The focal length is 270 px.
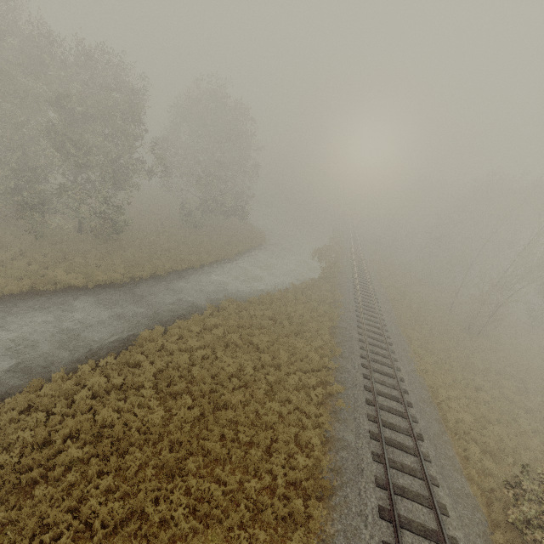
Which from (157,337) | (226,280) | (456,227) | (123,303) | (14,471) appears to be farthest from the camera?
(456,227)

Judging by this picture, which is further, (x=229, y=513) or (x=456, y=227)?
(x=456, y=227)

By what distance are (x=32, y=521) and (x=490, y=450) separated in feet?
58.3

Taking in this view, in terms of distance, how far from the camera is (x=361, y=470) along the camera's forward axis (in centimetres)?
1009

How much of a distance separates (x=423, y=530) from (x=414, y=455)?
9.36 ft

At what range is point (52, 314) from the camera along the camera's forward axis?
14.8m

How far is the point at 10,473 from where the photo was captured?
7.85 m

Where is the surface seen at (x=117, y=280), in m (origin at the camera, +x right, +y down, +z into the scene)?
(-10.94, 0.63, 19.30)

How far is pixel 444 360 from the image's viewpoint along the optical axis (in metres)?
20.2

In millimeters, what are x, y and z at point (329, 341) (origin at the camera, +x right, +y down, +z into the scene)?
(3968, 4791, 18812)

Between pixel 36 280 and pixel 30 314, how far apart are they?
315 cm

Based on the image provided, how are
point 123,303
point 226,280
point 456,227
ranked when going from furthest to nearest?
point 456,227 → point 226,280 → point 123,303

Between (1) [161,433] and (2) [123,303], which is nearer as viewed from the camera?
(1) [161,433]

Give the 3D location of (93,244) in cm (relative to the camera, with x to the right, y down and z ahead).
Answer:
(-1539, -238, 2339)

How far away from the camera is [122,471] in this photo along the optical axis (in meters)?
8.57

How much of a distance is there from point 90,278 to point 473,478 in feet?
75.5

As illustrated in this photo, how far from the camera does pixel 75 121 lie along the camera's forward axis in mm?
19688

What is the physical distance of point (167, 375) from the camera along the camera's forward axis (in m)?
12.1

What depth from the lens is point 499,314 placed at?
2427 cm

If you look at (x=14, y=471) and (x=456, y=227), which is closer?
(x=14, y=471)
